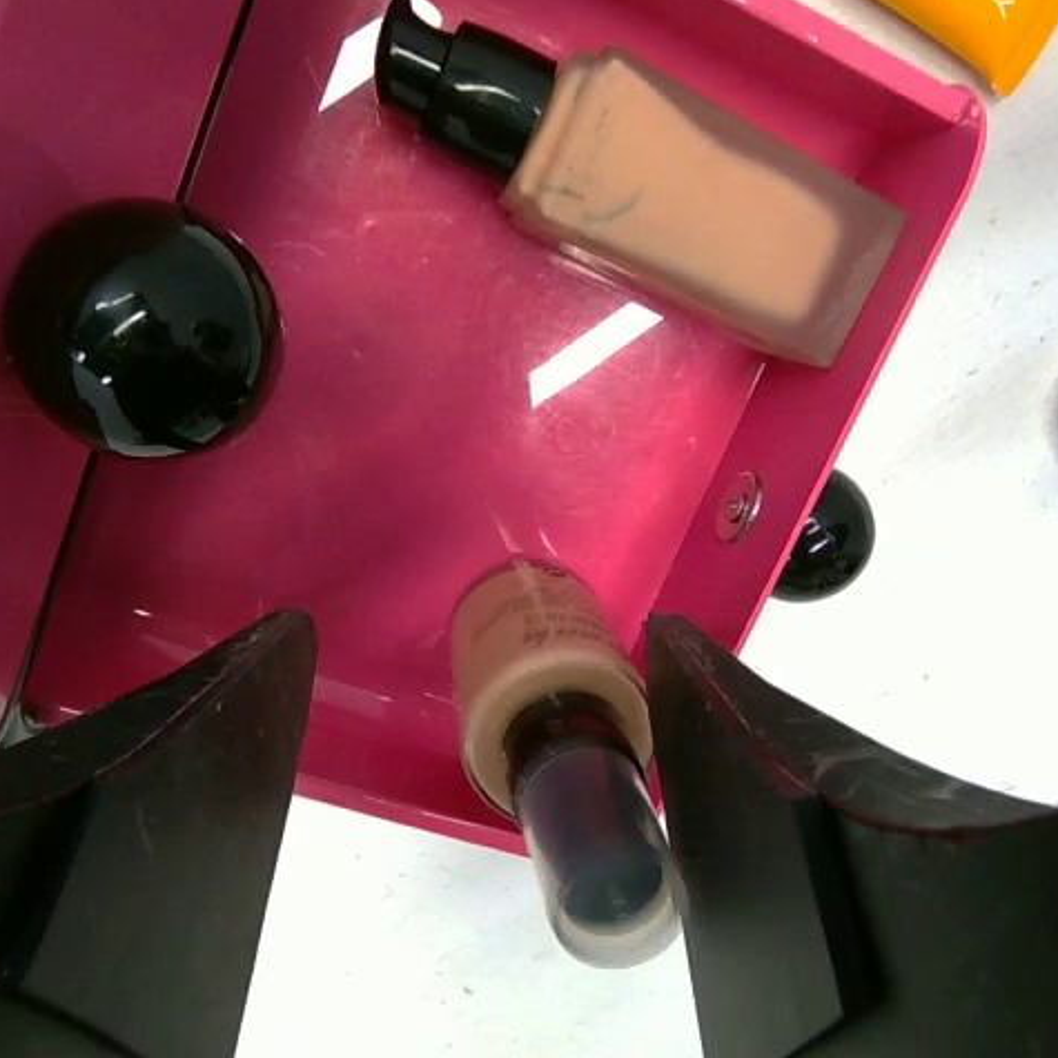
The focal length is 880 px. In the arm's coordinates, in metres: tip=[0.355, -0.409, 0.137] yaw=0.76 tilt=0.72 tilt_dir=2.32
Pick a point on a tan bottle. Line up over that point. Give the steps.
Tan bottle: at (557, 745)
Where the gripper would land: (483, 569)
Offset right in the image ~ 0.014 m
Offset up in the image ~ -0.019 m
Image right, in the arm's axes = (cos(yaw), sin(yaw)) = (cos(0.76), sin(0.76)) = (0.725, 0.689)
Image up, in the arm's axes = (-sin(yaw), cos(yaw)) = (-0.689, 0.725)
Move = offset right * image right + offset up * image up = 0.014 * (0.725, 0.689) + (-0.019) * (-0.689, 0.725) = (0.023, -0.004) m
Target = tip + move = (0.355, -0.409) + (0.023, -0.004) = (0.378, -0.413) m
Length of the move = sqrt(0.023**2 + (-0.004)**2) = 0.023 m
Already lined up (within 0.02 m)? 0.023 >= 0.02, so no
